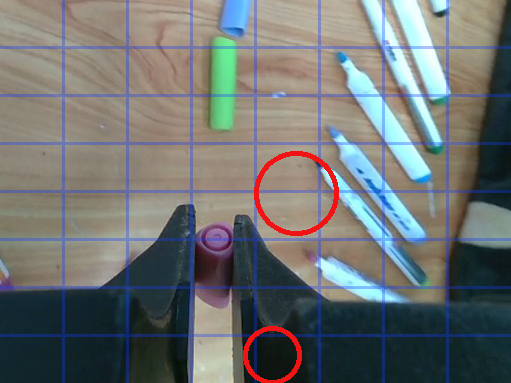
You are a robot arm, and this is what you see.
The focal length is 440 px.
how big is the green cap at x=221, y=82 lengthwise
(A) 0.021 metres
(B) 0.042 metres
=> B
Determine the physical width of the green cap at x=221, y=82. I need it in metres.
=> 0.013 metres
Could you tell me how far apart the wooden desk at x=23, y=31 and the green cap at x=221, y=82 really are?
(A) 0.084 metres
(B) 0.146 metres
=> A
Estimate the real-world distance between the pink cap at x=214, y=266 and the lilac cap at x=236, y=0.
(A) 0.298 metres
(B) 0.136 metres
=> B
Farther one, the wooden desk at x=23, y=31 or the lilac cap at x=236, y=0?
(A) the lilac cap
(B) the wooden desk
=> A
